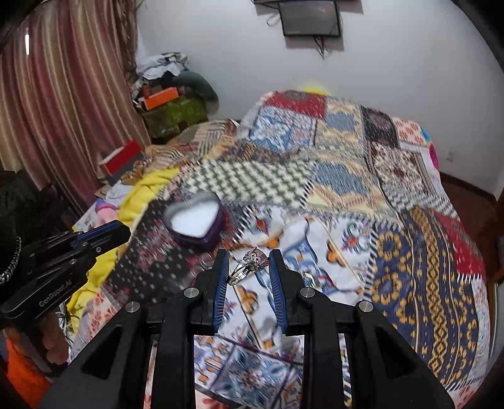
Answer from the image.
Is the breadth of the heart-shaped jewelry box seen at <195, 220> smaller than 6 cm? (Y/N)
N
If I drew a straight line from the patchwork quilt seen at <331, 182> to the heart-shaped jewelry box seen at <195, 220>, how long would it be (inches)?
9.8 in
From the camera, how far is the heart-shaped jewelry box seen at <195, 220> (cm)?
30.1 cm
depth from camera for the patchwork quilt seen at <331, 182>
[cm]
33.2 cm
